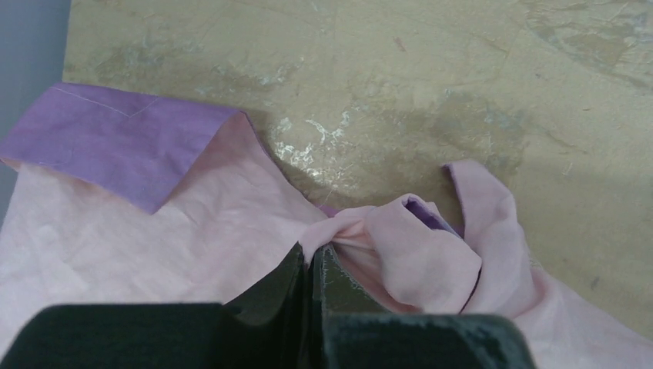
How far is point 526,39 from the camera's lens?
242 mm

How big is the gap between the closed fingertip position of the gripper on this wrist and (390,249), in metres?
0.05

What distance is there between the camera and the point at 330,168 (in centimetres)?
27.1

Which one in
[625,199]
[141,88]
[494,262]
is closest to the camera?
[494,262]

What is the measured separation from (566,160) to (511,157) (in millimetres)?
39

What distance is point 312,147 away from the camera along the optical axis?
272 millimetres

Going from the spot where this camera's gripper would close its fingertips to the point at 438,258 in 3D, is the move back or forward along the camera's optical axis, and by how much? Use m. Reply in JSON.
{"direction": "forward", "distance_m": 0.040}

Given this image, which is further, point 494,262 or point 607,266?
point 607,266

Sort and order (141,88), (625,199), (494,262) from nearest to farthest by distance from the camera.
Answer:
(494,262)
(625,199)
(141,88)

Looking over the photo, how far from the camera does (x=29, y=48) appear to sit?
285mm

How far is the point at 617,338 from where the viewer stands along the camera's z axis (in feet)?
0.75

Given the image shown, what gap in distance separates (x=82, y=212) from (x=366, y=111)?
9.59 inches

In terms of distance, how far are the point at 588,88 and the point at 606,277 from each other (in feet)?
0.47

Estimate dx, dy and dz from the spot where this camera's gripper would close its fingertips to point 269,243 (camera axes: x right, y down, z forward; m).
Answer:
(-0.038, 0.018, 0.100)

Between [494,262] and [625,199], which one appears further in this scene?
[625,199]

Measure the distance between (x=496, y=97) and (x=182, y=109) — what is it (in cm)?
24.2

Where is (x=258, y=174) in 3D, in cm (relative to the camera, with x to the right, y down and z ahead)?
(-5.9, -1.0, 26.6)

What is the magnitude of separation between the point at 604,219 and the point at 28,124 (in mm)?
446

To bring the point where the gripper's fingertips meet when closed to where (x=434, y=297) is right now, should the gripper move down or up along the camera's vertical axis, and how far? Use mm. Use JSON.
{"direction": "down", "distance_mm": 38}

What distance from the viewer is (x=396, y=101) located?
25.9 cm

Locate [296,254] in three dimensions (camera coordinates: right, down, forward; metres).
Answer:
(-0.013, 0.024, 0.120)

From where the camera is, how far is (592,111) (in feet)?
0.79

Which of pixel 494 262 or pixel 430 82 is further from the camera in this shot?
pixel 430 82

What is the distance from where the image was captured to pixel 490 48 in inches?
9.68

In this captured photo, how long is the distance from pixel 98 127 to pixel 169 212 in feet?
0.28

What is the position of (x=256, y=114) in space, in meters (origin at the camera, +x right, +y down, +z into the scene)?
(-0.062, -0.060, 0.275)

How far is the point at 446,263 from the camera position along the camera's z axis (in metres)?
0.19
